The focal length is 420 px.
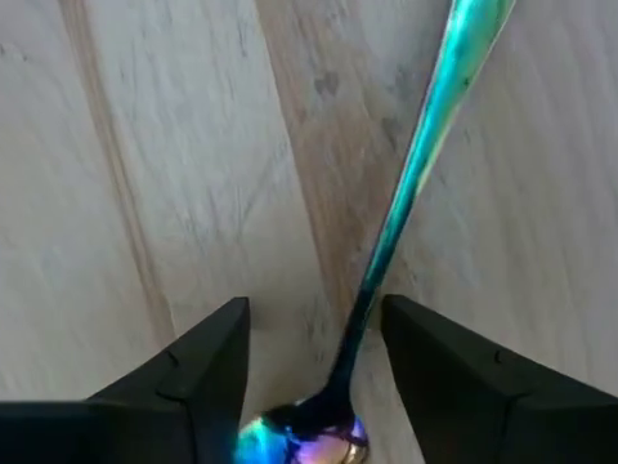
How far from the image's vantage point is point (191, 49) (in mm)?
92

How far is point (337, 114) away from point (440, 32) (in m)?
0.028

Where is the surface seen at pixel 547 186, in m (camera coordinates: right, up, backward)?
(0.054, 0.010, -0.099)

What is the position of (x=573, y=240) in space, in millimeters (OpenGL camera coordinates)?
(61, -2, -100)

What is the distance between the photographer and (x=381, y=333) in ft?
0.345

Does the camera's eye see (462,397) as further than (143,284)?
No

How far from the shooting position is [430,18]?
0.093m

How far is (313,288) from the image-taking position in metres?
0.101

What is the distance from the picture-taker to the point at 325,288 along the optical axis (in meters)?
0.101

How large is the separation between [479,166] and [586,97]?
0.027m

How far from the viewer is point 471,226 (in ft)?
0.326

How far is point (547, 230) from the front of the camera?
0.100 meters

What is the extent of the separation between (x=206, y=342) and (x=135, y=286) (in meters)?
0.034

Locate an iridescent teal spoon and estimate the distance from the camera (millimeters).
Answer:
(407, 193), 96 millimeters

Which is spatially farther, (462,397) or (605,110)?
(605,110)

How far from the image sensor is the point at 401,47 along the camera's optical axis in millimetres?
93
